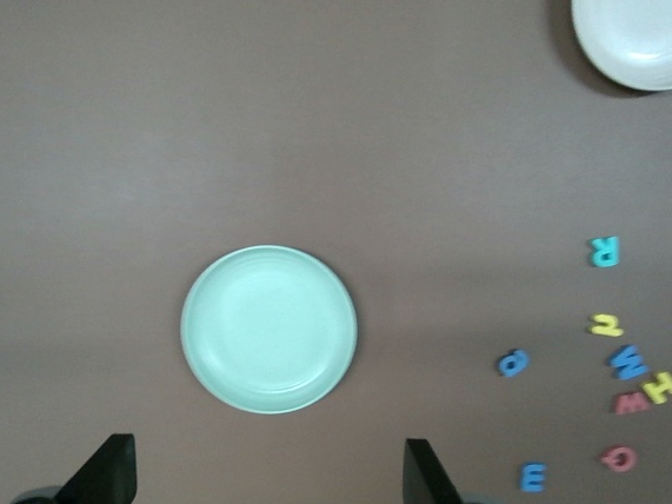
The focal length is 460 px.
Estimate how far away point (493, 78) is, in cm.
50.5
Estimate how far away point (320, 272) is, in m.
0.523
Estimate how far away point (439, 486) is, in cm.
11.8
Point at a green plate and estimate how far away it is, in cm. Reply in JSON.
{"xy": [267, 323], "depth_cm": 54.7}
